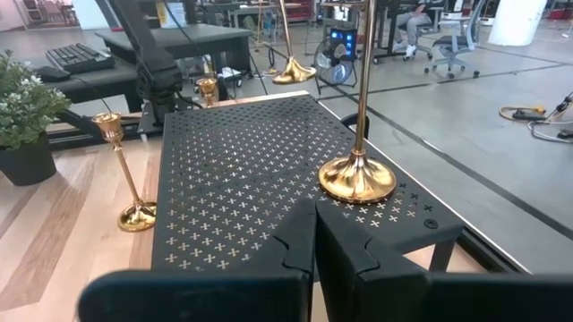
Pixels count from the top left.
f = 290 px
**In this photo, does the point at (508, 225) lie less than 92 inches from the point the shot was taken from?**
yes

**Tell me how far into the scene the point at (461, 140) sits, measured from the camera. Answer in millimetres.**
approximately 2299 millimetres

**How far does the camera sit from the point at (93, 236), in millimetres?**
approximately 406 millimetres

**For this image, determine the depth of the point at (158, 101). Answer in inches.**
approximately 25.6 inches

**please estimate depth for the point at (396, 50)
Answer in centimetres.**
approximately 422.9 centimetres

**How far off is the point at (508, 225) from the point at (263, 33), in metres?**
approximately 4.718 metres

